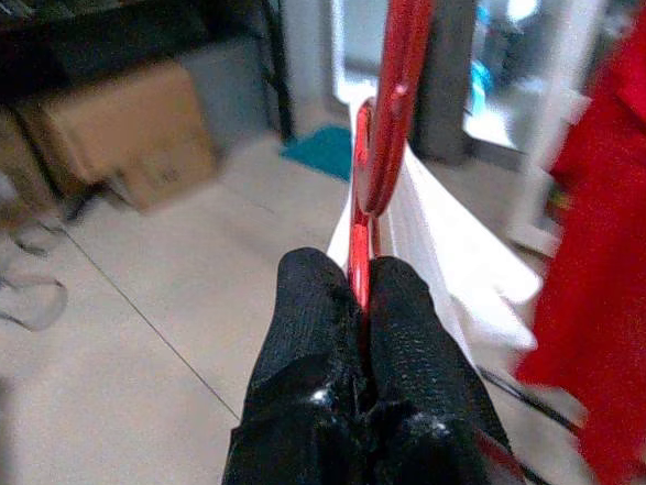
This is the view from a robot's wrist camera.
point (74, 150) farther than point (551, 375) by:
57.5 centimeters
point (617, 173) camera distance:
49.6 centimeters
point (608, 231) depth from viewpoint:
52.5 centimeters
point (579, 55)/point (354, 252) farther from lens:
Point (579, 55)
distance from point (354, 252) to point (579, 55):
101.9 centimeters
